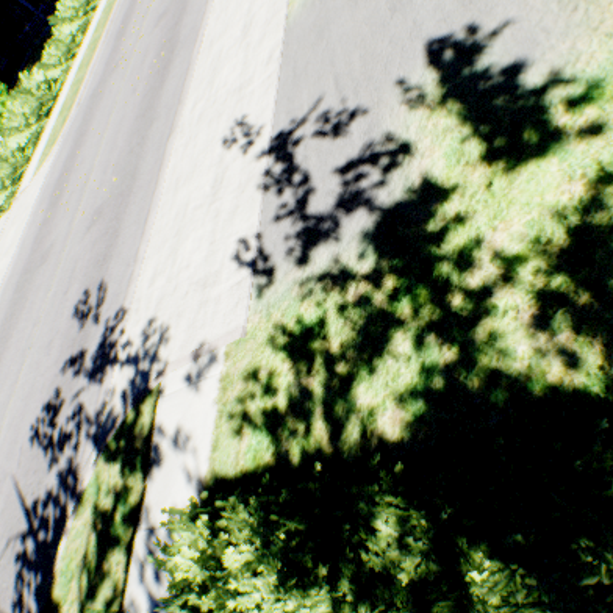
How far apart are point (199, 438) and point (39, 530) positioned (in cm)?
410

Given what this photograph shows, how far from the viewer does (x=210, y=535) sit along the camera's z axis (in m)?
4.63

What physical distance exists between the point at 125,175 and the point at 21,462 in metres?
6.57

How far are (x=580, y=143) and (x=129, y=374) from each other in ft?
23.2

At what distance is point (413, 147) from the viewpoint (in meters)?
5.50

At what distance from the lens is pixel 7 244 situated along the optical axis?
18.9 m

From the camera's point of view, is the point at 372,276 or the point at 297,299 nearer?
the point at 372,276

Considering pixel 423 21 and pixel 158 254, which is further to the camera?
pixel 158 254

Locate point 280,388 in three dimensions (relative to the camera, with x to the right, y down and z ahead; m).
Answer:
(-0.25, 0.90, 5.62)

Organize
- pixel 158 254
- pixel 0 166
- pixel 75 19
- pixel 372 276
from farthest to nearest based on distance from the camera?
pixel 75 19 > pixel 0 166 > pixel 158 254 > pixel 372 276

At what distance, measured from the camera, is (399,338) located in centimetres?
465

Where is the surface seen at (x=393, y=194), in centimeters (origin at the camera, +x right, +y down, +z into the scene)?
(99, -125, 545)

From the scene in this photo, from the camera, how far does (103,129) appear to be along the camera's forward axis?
52.5ft

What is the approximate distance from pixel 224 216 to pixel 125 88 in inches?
414

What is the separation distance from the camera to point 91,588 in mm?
6630

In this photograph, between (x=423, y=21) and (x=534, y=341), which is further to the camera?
(x=423, y=21)

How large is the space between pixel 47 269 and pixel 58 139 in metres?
8.17

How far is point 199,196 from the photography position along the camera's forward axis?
8.95m

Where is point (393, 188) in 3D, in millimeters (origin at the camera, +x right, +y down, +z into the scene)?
(995, -1329, 5490)

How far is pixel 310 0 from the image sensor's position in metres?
9.00

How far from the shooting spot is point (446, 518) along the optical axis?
10.1ft

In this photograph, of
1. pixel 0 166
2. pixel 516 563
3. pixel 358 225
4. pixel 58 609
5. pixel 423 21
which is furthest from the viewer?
pixel 0 166

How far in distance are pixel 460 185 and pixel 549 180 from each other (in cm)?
92
